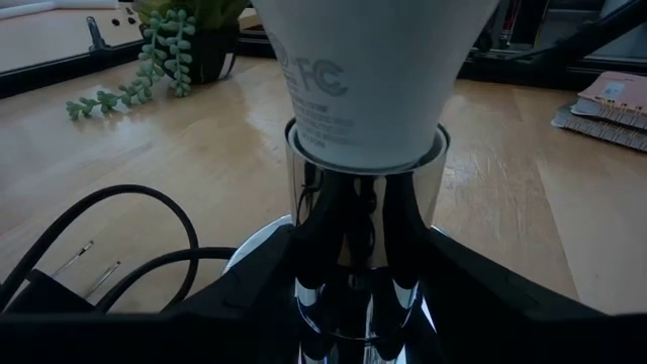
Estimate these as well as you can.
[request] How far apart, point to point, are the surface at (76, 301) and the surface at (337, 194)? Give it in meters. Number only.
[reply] 0.13
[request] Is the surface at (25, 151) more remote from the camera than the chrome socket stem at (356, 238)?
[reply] yes
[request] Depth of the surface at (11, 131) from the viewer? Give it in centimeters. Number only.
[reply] 27
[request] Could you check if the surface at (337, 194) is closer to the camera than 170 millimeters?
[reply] yes
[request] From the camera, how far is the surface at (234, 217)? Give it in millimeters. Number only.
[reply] 191
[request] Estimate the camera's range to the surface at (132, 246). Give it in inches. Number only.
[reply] 7
